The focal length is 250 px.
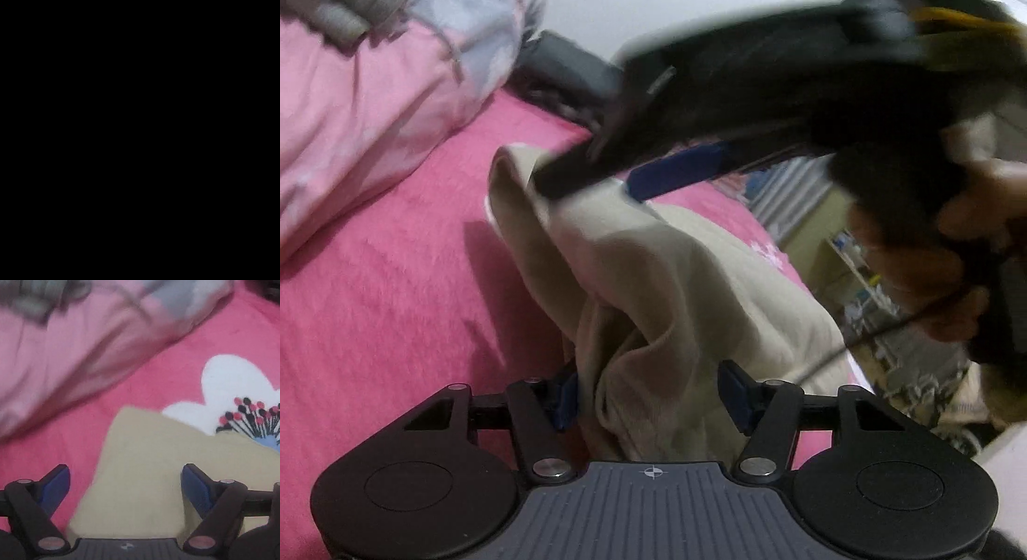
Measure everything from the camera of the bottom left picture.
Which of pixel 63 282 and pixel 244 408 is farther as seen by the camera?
pixel 244 408

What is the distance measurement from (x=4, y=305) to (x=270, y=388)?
0.329 m

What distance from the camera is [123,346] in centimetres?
26.5

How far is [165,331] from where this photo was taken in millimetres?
290

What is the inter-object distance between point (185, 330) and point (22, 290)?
20.9 centimetres

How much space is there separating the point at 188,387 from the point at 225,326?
12.9 cm

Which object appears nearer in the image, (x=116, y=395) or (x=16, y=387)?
(x=16, y=387)

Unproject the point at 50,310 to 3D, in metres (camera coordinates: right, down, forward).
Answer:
(-0.091, -0.110, 0.231)

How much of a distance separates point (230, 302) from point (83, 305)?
0.838 feet

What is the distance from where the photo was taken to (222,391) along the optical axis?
291 mm

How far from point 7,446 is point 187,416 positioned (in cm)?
20.7

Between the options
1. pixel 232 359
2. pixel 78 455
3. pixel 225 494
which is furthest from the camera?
pixel 232 359

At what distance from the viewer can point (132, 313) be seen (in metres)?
0.253

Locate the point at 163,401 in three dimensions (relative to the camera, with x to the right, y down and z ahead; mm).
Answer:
(27, -21, 286)

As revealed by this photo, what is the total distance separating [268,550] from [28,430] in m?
0.273

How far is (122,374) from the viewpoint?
292 mm

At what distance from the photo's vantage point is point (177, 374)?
0.304m

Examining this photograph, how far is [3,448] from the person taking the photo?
26.4 cm

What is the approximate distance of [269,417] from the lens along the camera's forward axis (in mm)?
274

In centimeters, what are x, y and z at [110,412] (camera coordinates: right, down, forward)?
(-3.3, -0.8, 28.2)

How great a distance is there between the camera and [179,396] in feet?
0.948

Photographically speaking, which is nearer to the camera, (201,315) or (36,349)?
(36,349)

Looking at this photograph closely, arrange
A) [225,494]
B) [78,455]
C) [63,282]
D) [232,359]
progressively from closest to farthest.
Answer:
[225,494] < [63,282] < [78,455] < [232,359]
